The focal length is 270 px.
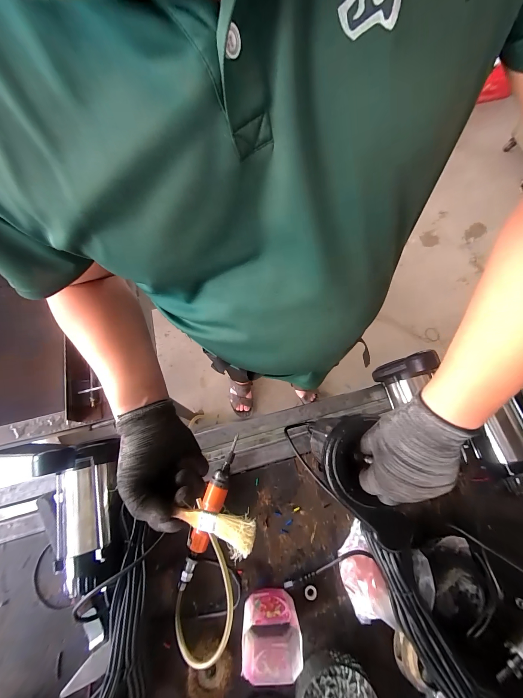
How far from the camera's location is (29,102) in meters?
0.150

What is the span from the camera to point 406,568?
0.450 m

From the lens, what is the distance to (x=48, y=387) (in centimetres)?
110.9

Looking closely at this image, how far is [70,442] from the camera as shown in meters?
1.250

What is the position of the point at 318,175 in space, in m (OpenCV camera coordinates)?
(0.039, -0.119, 0.184)

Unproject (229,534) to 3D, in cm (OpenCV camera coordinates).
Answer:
(-3.4, 19.4, 28.2)

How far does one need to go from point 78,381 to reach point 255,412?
2.842ft

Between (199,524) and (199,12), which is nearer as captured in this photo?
(199,12)

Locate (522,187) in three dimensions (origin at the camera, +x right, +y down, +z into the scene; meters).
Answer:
(1.790, -1.103, 1.843)

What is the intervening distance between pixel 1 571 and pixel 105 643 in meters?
0.249

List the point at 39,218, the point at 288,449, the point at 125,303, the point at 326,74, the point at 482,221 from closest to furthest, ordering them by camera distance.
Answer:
the point at 326,74, the point at 39,218, the point at 125,303, the point at 288,449, the point at 482,221

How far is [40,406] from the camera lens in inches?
41.83

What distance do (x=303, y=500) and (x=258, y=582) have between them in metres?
0.167

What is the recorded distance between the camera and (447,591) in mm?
473

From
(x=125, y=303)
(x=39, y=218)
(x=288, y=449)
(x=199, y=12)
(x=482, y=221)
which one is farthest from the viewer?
(x=482, y=221)

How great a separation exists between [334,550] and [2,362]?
1.164m

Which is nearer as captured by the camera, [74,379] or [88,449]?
[88,449]

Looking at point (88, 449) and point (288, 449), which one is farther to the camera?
point (288, 449)

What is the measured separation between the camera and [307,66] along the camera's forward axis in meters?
0.143

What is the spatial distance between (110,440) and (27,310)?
3.028 ft

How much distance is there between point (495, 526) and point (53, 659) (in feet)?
2.831

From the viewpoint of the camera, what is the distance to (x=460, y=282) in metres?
1.567

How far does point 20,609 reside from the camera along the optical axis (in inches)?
19.44
